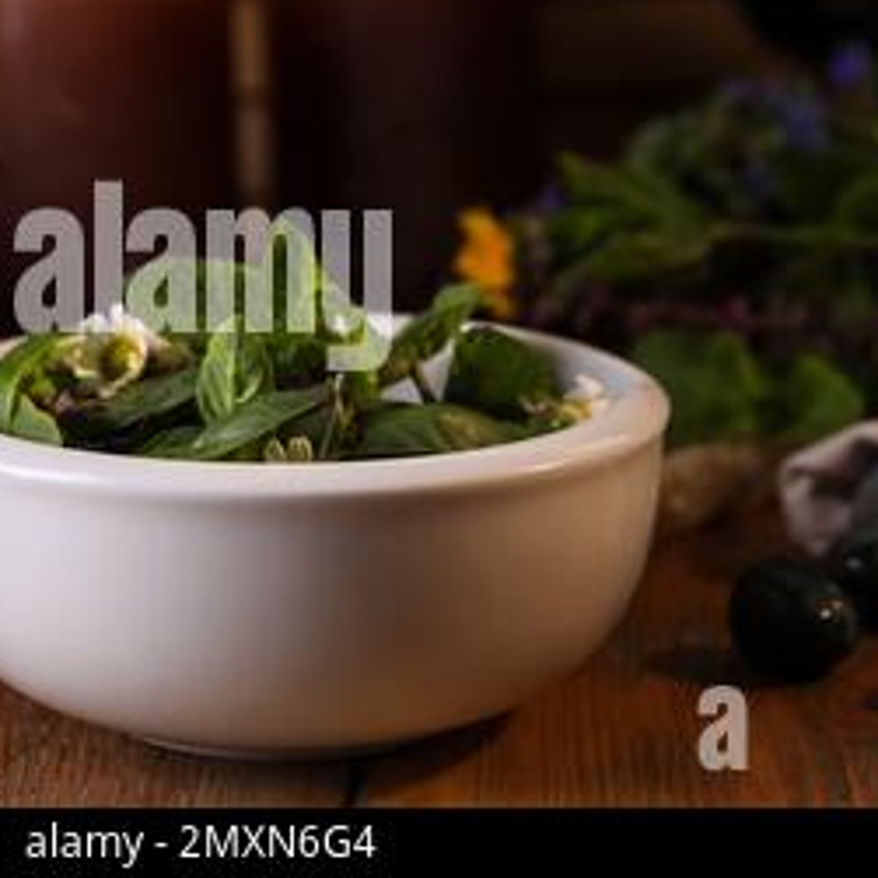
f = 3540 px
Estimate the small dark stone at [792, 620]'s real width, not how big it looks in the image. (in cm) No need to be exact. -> 2cm
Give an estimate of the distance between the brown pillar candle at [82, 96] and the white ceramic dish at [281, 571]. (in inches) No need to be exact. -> 11in
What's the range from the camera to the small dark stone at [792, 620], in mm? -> 645mm
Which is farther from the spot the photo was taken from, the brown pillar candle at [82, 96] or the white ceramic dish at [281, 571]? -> The brown pillar candle
